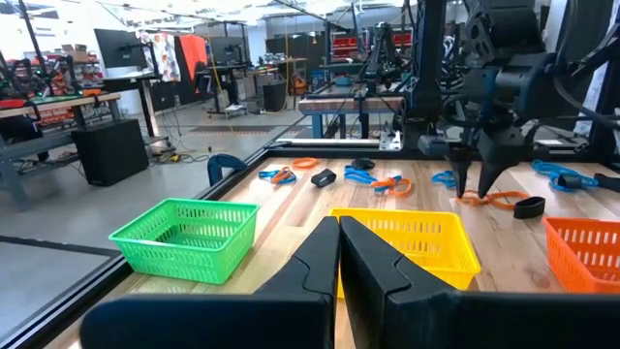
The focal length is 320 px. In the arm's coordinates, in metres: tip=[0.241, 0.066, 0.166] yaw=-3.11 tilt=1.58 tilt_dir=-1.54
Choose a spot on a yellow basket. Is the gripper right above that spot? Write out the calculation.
Yellow basket: at (427, 236)
Spot straight below the gripper: below the image
Offset right in the image ≈ 0.118 m
Offset up in the image ≈ 0.236 m
Image right, in the arm's axes = (cos(yaw), sin(yaw)) = (cos(-3.11), sin(-3.11)) = (-1.000, -0.032)
Image up, in the arm's axes = (-sin(yaw), cos(yaw)) = (0.032, -1.000)
Move = offset right * image right + offset up * image up = 0.118 * (-1.000, -0.032) + 0.236 * (0.032, -1.000) = (-0.110, -0.240) m
Goal = tip + move = (0.241, 0.066) + (-0.110, -0.240) = (0.131, -0.174) m
Distance to move = sqrt((-0.110)^2 + (-0.240)^2) = 0.264 m
Lined up (within 0.02 m)? 0.264 >= 0.02, so no
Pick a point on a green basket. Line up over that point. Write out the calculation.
Green basket: at (172, 255)
Spot straight below the gripper: below the image
Offset right in the image ≈ -0.181 m
Offset up in the image ≈ 0.212 m
Image right, in the arm's axes = (cos(yaw), sin(yaw)) = (cos(-3.11), sin(-3.11)) = (-1.000, -0.032)
Image up, in the arm's axes = (-sin(yaw), cos(yaw)) = (0.032, -1.000)
Move = offset right * image right + offset up * image up = -0.181 * (-1.000, -0.032) + 0.212 * (0.032, -1.000) = (0.188, -0.206) m
Goal = tip + move = (0.241, 0.066) + (0.188, -0.206) = (0.429, -0.140) m
Distance to move = sqrt(0.188^2 + (-0.206)^2) = 0.279 m
Already lined up (within 0.02 m)? 0.279 >= 0.02, so no
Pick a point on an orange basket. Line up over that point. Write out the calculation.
Orange basket: at (582, 238)
Spot straight below the gripper: below the image
Offset right in the image ≈ 0.261 m
Offset up in the image ≈ 0.186 m
Image right, in the arm's axes = (cos(yaw), sin(yaw)) = (cos(-3.11), sin(-3.11)) = (-1.000, -0.032)
Image up, in the arm's axes = (-sin(yaw), cos(yaw)) = (0.032, -1.000)
Move = offset right * image right + offset up * image up = 0.261 * (-1.000, -0.032) + 0.186 * (0.032, -1.000) = (-0.255, -0.194) m
Goal = tip + move = (0.241, 0.066) + (-0.255, -0.194) = (-0.014, -0.128) m
Distance to move = sqrt((-0.255)^2 + (-0.194)^2) = 0.320 m
Already lined up (within 0.02 m)? 0.320 >= 0.02, so no
